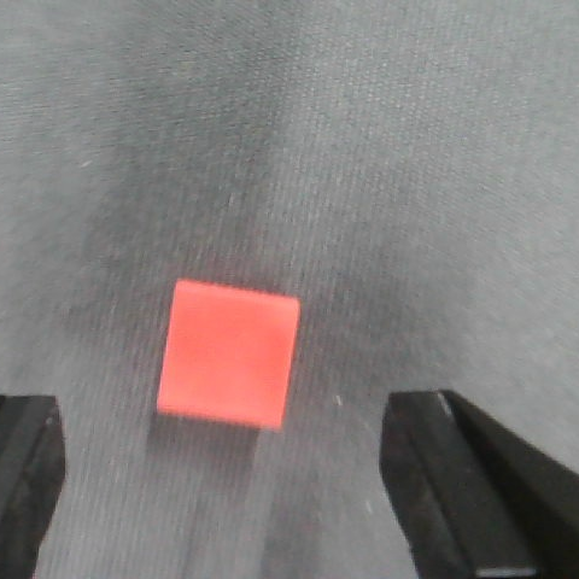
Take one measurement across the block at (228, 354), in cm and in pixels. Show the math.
True span ≈ 3.4 cm
Opposite edges: (165, 345), (291, 364)
Span in pixels = √((291 − 165)² + (364 − 345)²) = 127 px
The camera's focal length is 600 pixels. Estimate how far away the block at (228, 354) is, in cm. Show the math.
Depth = focal length × true span / span in pixels = 600 × 3.4 / 127 = 16.1 cm
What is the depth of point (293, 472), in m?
0.195
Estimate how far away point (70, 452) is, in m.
0.194
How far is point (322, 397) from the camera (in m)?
0.195
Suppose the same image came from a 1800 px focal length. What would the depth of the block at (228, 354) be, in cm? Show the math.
Depth = focal length × true span / span in pixels = 1800 × 3.4 / 127 = 48.2 cm
